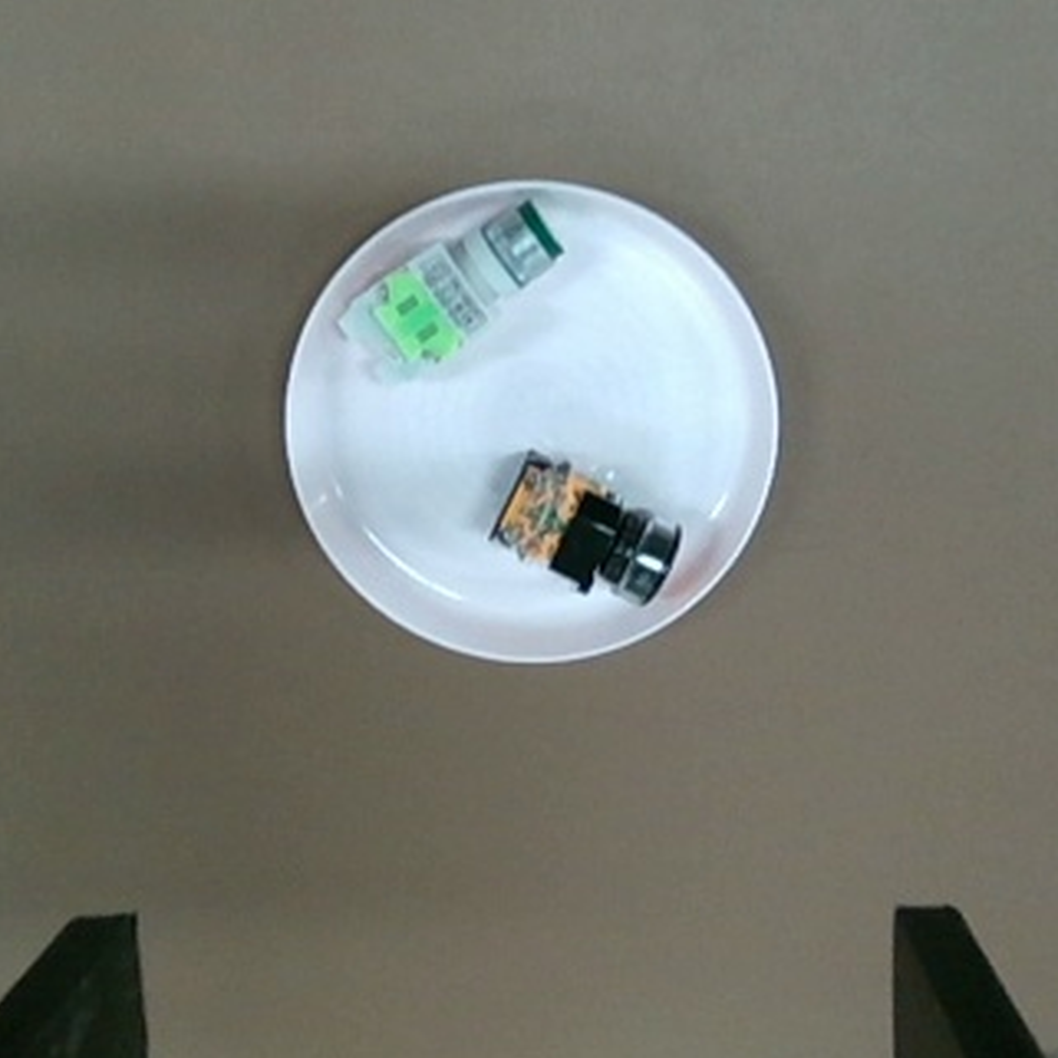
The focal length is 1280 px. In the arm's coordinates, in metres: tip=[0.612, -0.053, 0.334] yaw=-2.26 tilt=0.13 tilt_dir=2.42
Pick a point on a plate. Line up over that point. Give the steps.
Plate: pixel (627, 367)
Going straight down, the gripper lands at: (567, 408)
Offset right in the picture ≈ 0.024 m
Offset up in the picture ≈ 0.015 m
Picture right, in the arm's axes = (cos(yaw), sin(yaw)) = (cos(-2.26), sin(-2.26)) = (-0.636, -0.772)
Picture up, in the arm's axes = (-sin(yaw), cos(yaw)) = (0.772, -0.636)
Move = offset right × picture right + offset up × picture up = 0.024 × (-0.636, -0.772) + 0.015 × (0.772, -0.636) = (-0.004, -0.028) m
Goal = tip + move = (0.612, -0.053) + (-0.004, -0.028) = (0.608, -0.081) m
Distance to move = √((-0.004)² + (-0.028)²) = 0.028 m
Lined up to begin with (within 0.02 m)? 0.028 ≥ 0.02, so no
